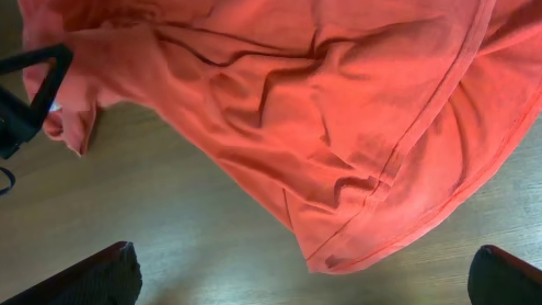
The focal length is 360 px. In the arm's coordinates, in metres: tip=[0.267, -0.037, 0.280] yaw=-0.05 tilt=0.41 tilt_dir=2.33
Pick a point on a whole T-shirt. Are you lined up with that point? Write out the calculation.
Whole T-shirt: at (347, 59)
Where the gripper would land: (388, 127)
Gap right in the picture ≈ -0.041 m
Gap up in the picture ≈ 0.066 m
Picture right, in the arm's axes = (cos(yaw), sin(yaw)) = (cos(-0.05), sin(-0.05)) = (0.999, -0.050)
Picture up, in the arm's axes = (-sin(yaw), cos(yaw)) = (0.050, 0.999)
Move = gap right * picture right + gap up * picture up = -0.041 * (0.999, -0.050) + 0.066 * (0.050, 0.999) = (-0.038, 0.068) m
New position = tip + move = (0.267, -0.037) + (-0.038, 0.068) = (0.229, 0.031) m
Distance to move = sqrt((-0.038)^2 + 0.068^2) = 0.078 m
Lined up (within 0.02 m)? 0.078 >= 0.02, so no
